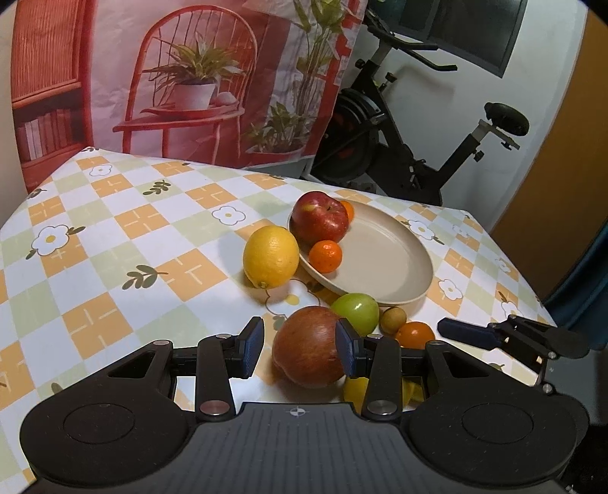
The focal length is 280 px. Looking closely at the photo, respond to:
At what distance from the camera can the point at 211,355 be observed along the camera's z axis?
0.284 ft

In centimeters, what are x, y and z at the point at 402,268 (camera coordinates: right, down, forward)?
(13.9, 1.6, 36.1)

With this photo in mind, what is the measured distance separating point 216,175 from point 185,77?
468 mm

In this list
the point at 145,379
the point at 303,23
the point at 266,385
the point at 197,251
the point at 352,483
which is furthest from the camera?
the point at 303,23

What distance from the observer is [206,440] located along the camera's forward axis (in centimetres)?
4.9

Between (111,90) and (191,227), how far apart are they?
0.54 meters

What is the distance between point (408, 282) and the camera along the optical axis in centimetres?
34.2

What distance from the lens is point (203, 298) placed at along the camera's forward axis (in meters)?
0.26

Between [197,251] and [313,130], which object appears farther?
[313,130]

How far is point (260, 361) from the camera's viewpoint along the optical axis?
0.736 ft

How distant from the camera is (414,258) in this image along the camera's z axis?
0.37 m

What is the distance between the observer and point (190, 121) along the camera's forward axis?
75.8 centimetres

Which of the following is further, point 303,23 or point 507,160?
point 507,160

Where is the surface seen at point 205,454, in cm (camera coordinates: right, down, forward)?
(-1.8, 3.9, 4.5)

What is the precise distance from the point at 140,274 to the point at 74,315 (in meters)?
0.08

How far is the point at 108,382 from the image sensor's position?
60mm

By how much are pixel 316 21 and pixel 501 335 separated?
1.12m

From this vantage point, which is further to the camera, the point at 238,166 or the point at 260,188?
the point at 238,166

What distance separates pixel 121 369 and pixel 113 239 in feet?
0.85

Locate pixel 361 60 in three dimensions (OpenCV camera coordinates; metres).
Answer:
(0.302, -0.934, 1.093)

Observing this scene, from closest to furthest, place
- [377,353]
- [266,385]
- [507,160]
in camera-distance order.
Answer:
1. [377,353]
2. [266,385]
3. [507,160]

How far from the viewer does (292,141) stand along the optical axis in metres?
1.17

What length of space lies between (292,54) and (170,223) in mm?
881
